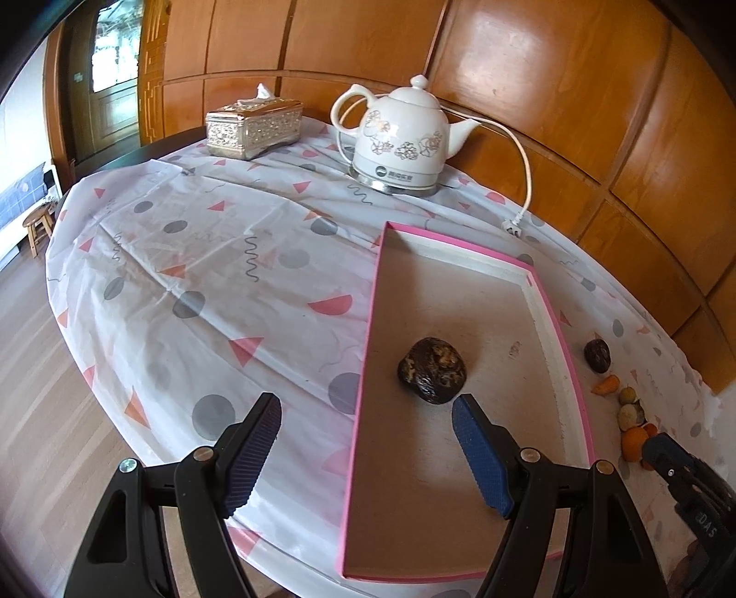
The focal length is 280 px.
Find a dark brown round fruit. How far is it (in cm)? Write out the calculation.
Location: (433, 368)
Opposite edges: (416, 393), (453, 347)
Apparent size = √((453 - 416)² + (393 - 347)²) = 59 px
Real size ≈ 4.0 cm
Distance = focal length × real size / apparent size = 280 × 4.0 / 59 = 19.0 cm
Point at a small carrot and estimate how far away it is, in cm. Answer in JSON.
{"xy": [604, 387], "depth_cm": 23.3}
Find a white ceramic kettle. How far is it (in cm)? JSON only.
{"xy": [405, 135], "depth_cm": 33.6}
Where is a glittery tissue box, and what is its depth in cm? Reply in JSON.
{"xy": [246, 127], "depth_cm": 36.9}
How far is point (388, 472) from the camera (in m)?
0.15
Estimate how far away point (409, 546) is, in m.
0.12
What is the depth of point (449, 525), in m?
0.14
